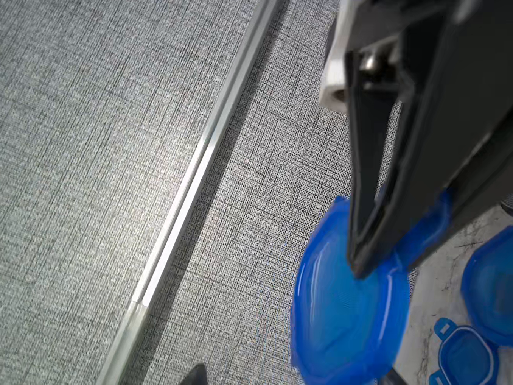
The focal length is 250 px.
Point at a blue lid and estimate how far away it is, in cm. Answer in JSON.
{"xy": [467, 372], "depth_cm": 32.6}
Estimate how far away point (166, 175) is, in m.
0.47
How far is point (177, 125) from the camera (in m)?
0.48
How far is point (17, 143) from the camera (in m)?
0.44
